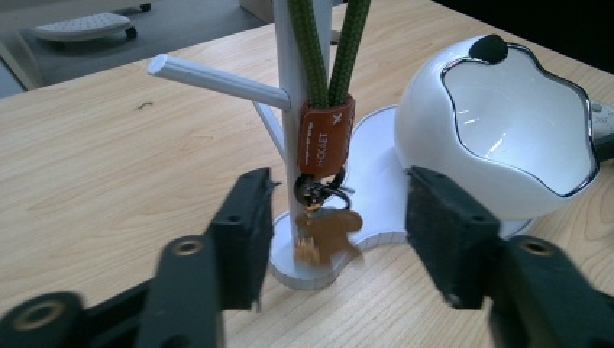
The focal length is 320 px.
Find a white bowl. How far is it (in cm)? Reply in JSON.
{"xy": [493, 119], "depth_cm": 26.1}
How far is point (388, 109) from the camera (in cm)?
32.7
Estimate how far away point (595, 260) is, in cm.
23.4
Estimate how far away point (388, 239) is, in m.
0.238
